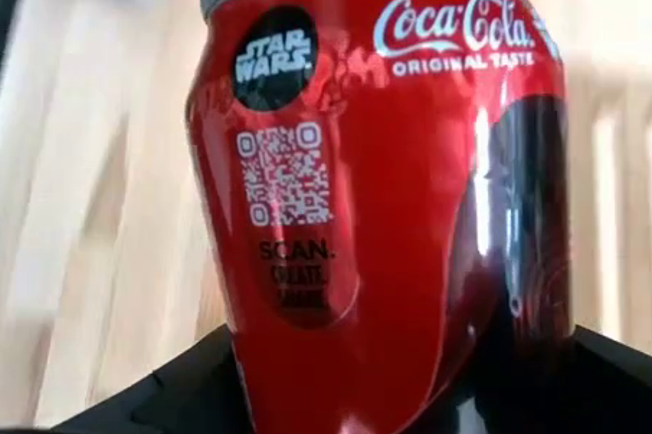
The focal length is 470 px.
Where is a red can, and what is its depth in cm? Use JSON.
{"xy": [379, 112], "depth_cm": 6.2}
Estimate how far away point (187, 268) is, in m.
0.38
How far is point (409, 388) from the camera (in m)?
0.07
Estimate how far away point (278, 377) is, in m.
0.07
